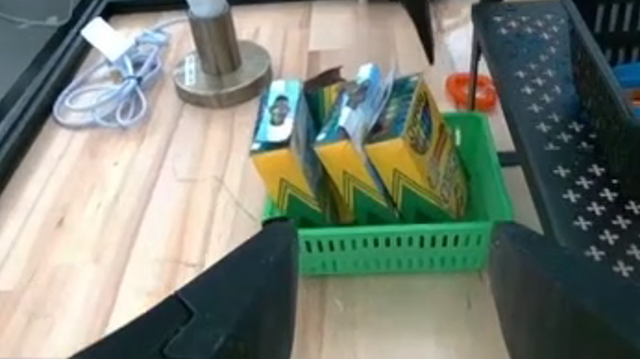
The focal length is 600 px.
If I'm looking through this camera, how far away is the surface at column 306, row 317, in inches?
around 15.3 in
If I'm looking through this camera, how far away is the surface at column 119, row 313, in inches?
around 16.0 in
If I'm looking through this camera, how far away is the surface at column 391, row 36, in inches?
around 25.0 in
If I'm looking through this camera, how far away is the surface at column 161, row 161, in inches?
around 20.4 in
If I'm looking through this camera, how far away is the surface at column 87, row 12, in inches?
around 27.9 in
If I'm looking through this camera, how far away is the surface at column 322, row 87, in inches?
around 15.9 in
